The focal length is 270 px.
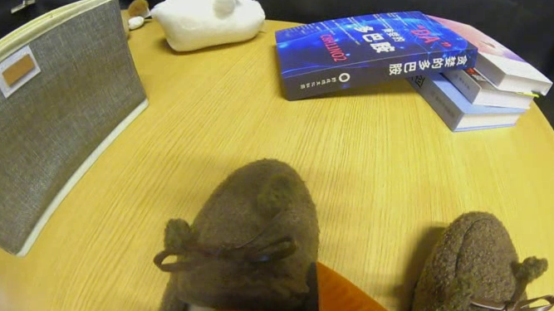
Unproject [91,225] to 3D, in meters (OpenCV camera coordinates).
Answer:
(-0.171, 0.071, 0.199)

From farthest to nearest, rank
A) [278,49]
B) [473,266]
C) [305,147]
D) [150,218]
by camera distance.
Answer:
[278,49], [305,147], [150,218], [473,266]

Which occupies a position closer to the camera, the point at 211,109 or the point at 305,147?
the point at 305,147

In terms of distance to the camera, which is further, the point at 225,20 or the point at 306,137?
the point at 225,20

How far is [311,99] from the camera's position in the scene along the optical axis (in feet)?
1.104

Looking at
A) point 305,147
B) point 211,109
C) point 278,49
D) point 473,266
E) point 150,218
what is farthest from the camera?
point 278,49

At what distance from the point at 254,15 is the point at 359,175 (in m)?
0.351

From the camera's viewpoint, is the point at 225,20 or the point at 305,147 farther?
the point at 225,20

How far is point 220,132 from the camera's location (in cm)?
29.0

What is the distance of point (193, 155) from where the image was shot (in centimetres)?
26.4

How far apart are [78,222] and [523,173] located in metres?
0.513

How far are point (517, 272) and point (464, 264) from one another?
0.042 metres

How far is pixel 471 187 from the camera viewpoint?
23.7cm

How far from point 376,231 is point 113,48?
1.051 feet

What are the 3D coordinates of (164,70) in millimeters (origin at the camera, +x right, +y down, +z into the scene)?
(-182, -153, 388)

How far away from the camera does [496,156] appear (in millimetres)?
269

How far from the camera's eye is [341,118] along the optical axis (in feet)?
1.024

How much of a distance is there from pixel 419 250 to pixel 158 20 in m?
0.483

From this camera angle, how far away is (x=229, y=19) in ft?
1.242

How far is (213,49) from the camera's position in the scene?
1.442ft

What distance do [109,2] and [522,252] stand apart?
498 mm

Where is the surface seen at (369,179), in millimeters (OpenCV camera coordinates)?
(87, 26, 247)

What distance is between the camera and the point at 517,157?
0.266 metres
